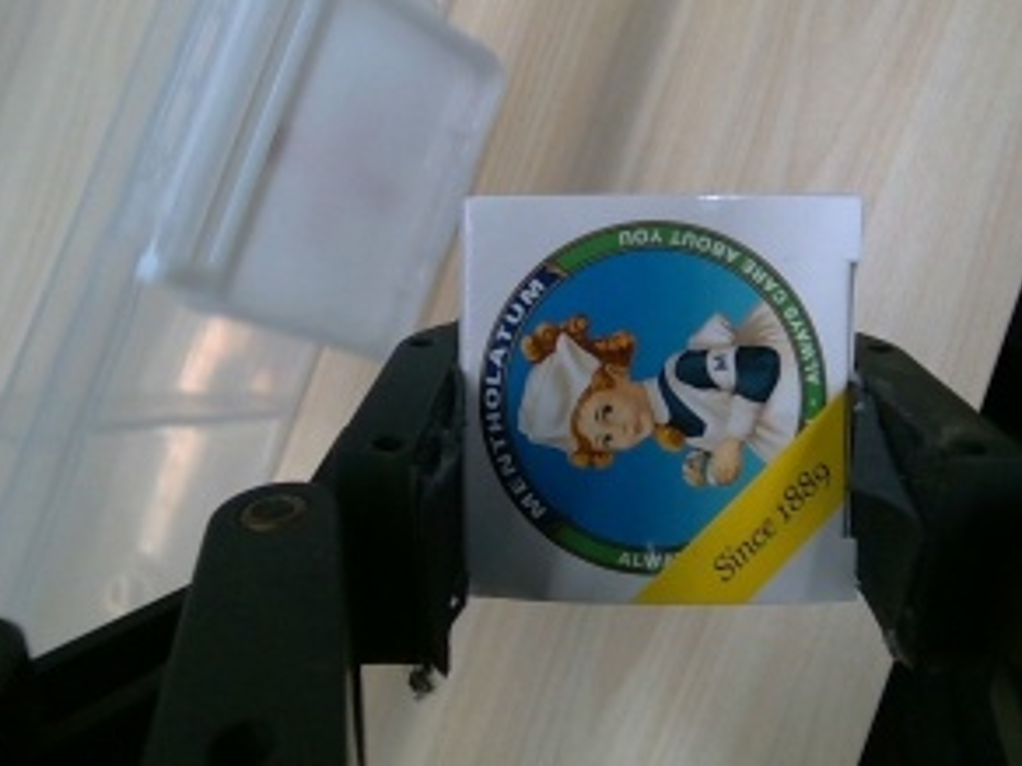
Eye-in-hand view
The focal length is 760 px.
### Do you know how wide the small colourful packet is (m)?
My estimate is 0.044m.

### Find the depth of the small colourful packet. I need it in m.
Somewhere near 0.088m.

